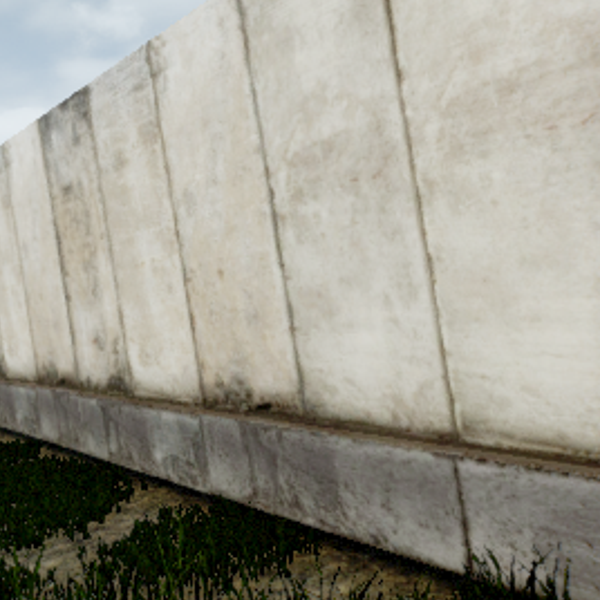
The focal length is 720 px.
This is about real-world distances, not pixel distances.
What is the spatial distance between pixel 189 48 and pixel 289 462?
9.95 feet

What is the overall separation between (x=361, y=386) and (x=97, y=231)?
11.4 feet

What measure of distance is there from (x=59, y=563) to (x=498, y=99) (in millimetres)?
4300

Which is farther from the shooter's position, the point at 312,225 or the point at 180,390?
the point at 180,390

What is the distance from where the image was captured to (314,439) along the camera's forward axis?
470 cm

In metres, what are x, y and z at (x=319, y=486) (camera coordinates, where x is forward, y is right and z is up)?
(4.75, 0.09, -1.19)

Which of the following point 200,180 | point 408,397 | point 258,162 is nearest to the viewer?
point 408,397

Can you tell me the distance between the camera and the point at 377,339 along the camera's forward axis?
419cm

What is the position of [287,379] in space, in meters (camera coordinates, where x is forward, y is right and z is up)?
(4.87, -0.11, -0.52)

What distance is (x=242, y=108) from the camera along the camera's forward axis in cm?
475

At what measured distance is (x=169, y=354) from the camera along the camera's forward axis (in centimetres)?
602

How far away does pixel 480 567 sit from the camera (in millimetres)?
3608

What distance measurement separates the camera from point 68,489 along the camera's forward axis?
666 centimetres

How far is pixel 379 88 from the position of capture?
3861mm

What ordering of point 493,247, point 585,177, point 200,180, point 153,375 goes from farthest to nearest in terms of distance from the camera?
point 153,375
point 200,180
point 493,247
point 585,177

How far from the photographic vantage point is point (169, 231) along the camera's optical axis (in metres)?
5.71

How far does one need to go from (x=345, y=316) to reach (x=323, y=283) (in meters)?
0.26

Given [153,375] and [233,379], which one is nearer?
[233,379]

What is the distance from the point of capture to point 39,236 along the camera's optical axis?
7.81 meters

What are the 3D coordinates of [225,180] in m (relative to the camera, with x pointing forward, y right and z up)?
(5.03, -0.55, 0.86)

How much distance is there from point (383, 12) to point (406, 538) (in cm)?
290

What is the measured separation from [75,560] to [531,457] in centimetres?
331

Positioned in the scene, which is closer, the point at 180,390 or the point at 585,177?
the point at 585,177
